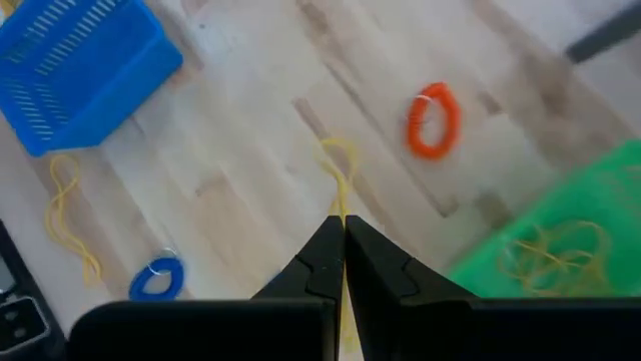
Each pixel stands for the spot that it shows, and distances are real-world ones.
As the crow flies, point [296, 315] to point [552, 38] is 12.4 in.
As the crow flies, the green tray @ [561, 246] to point [129, 157] is 15.0 in.
As the crow flies, point [607, 270] to point [578, 272] is 0.7 in.
As the crow flies, point [121, 99] to point [82, 243] is 6.1 in.
